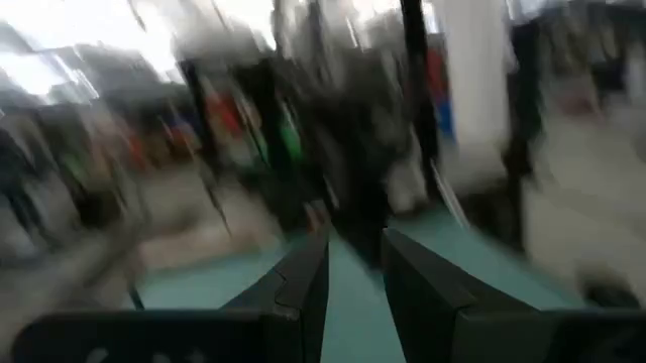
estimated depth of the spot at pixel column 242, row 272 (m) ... 0.641
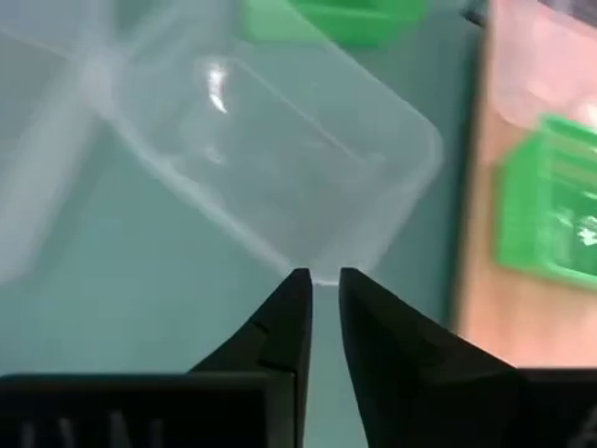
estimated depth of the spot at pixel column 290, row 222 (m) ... 0.319
